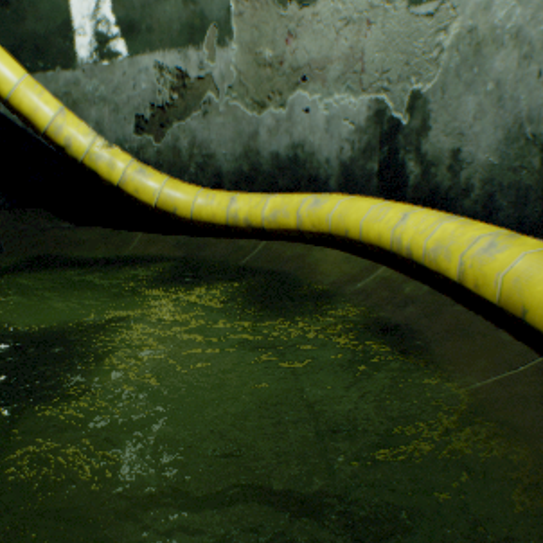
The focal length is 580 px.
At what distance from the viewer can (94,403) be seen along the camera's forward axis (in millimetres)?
3325

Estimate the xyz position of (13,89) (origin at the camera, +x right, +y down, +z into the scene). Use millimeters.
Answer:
(-2716, -1897, 5995)

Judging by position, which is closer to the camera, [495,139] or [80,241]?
[495,139]

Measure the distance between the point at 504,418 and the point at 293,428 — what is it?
98cm

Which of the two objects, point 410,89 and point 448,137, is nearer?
point 448,137

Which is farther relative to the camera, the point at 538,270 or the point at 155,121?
the point at 155,121

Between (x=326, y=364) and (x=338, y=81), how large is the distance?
3086 mm

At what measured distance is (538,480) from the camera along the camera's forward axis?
232 centimetres

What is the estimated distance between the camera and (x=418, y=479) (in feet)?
7.89

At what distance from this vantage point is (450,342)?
11.8 feet

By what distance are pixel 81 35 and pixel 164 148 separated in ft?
5.09

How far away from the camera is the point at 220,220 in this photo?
20.8 feet

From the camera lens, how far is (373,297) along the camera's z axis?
15.1 ft

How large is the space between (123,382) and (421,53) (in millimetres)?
3335

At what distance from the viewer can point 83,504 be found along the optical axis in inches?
92.0

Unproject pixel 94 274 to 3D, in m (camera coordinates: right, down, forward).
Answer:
(-1.93, 0.03, 6.09)

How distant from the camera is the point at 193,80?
6.66m

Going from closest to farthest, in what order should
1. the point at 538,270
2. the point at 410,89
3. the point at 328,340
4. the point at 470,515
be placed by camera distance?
the point at 470,515, the point at 538,270, the point at 328,340, the point at 410,89

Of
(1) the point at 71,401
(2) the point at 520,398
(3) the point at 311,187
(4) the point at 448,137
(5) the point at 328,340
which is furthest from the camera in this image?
(3) the point at 311,187

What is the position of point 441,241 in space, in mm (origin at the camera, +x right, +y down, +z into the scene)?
(1038, -153, 4025)

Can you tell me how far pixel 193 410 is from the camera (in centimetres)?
326

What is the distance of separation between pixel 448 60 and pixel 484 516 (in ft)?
11.4

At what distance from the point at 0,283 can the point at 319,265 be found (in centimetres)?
342
